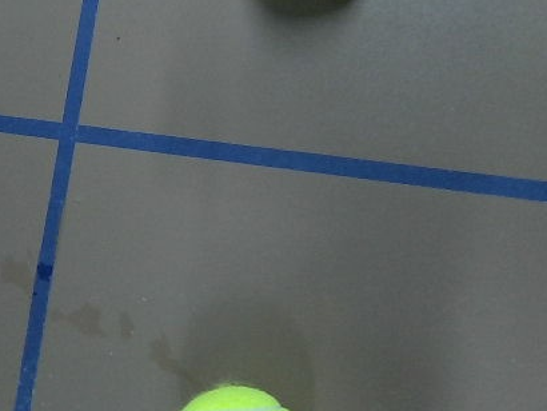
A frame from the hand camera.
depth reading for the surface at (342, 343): 324 millimeters
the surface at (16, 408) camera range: 343 millimeters
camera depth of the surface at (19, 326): 345 millimeters
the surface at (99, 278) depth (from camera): 340 millimeters
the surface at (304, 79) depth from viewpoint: 329 millimeters
